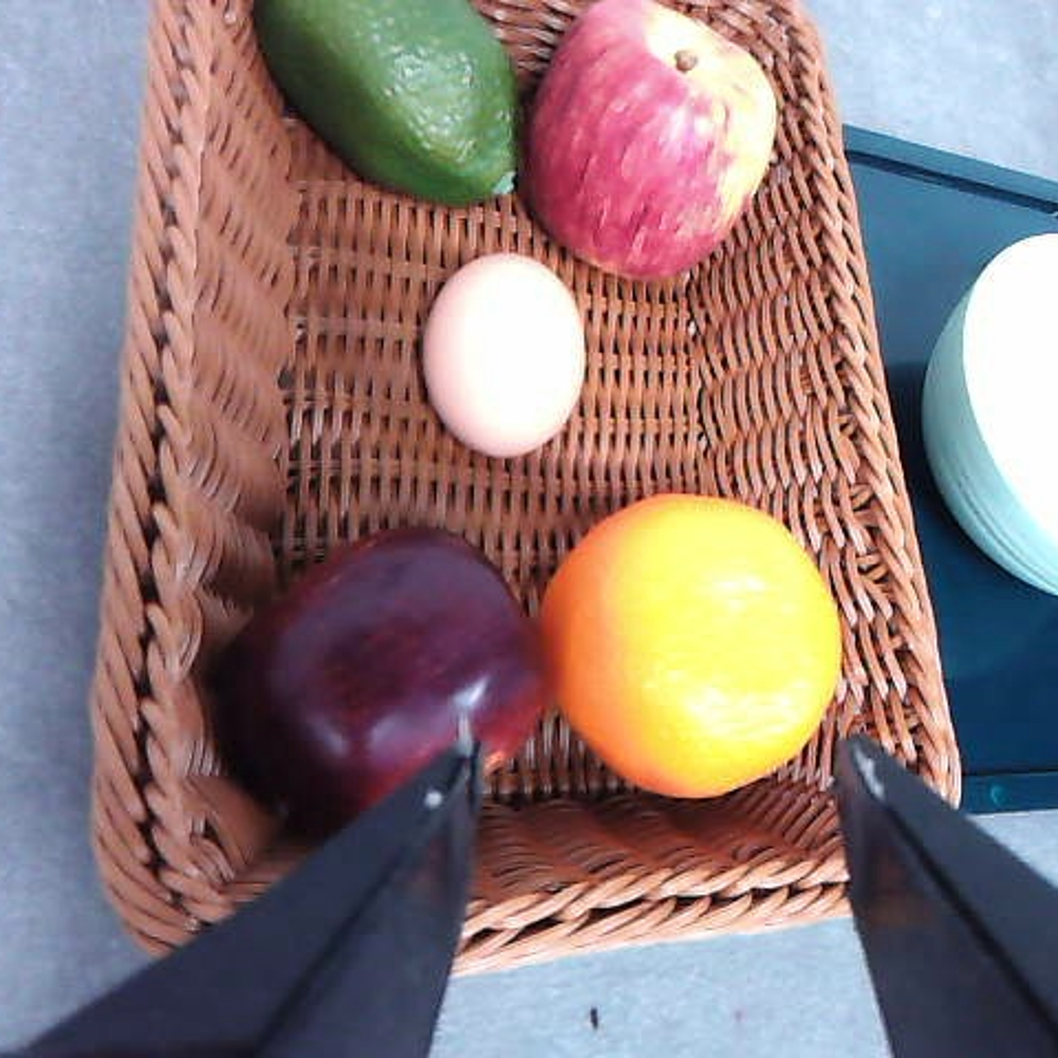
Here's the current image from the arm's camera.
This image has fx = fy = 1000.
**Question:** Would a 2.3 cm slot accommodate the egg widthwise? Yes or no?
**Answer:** no

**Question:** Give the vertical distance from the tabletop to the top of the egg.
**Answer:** 5.0 cm

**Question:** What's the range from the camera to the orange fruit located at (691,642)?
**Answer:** 23.4 cm

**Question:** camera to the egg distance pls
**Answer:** 26.6 cm

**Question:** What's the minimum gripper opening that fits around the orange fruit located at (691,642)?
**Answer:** 7.2 cm

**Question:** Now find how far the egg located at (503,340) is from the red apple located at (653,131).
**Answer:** 7.1 cm

